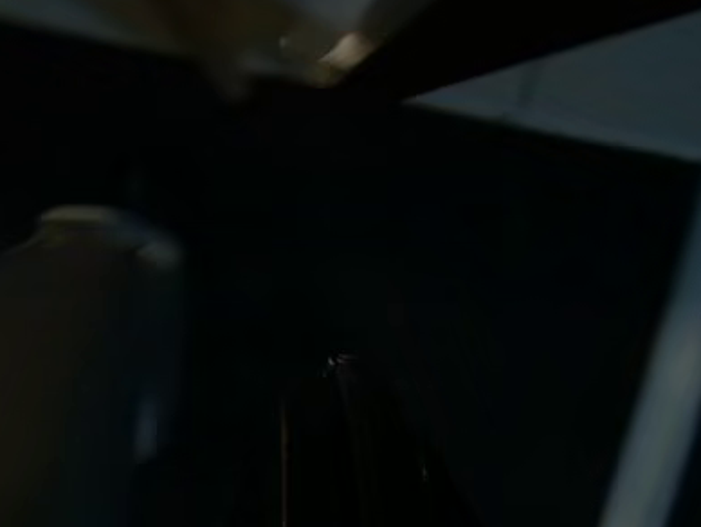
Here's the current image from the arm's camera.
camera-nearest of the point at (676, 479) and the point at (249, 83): point at (249, 83)
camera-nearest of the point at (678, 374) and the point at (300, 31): point at (300, 31)
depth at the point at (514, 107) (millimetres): 599
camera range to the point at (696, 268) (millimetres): 632
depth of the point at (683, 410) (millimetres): 652
